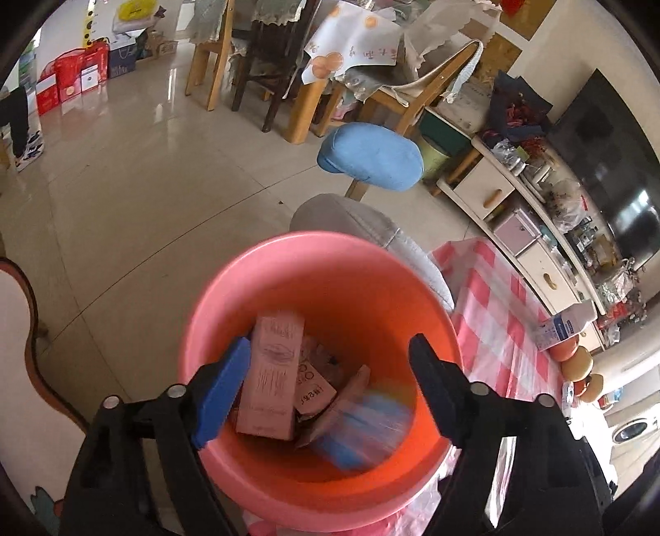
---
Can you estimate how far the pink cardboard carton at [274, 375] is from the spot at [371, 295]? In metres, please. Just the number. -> 0.122
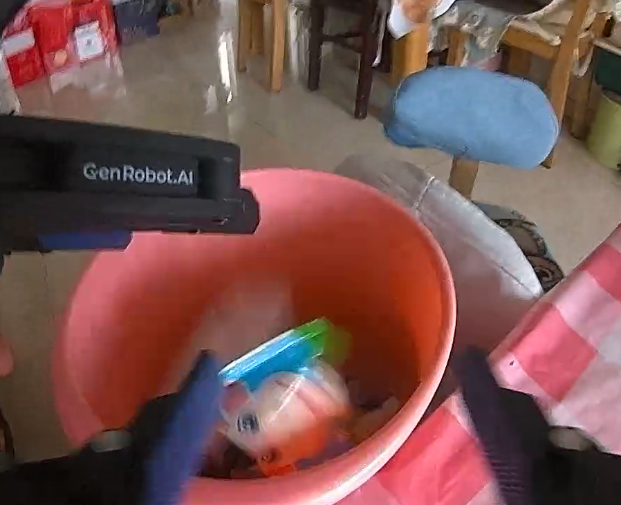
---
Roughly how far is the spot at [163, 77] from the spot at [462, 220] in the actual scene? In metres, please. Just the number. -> 1.975
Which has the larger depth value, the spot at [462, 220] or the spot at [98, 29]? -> spot at [98, 29]
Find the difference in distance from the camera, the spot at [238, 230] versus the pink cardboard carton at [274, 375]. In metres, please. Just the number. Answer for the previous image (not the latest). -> 0.558
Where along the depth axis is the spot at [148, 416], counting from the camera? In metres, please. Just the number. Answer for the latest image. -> 0.088
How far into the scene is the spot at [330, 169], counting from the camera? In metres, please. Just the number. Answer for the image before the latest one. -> 0.490
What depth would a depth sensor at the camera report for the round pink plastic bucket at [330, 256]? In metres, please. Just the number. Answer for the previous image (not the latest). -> 0.213
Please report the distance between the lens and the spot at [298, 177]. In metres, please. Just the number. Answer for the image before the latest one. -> 1.026
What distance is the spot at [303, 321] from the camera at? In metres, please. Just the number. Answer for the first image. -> 0.286
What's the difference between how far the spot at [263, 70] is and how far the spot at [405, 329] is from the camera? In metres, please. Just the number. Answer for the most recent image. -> 1.527
